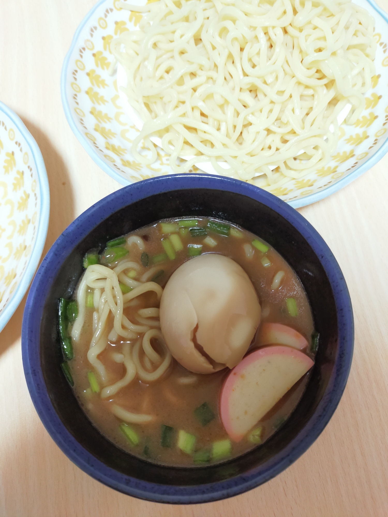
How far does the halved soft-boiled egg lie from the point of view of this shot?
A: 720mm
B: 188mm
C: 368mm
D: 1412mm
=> B: 188mm
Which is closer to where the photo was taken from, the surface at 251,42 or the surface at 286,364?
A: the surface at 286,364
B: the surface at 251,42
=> A: the surface at 286,364
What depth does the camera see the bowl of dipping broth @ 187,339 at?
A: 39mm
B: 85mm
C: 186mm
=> C: 186mm
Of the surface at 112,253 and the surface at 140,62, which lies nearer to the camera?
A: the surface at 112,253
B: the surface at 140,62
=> A: the surface at 112,253
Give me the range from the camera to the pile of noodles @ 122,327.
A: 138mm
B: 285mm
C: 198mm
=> C: 198mm
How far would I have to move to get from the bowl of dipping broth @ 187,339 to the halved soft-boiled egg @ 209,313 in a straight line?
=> 16mm
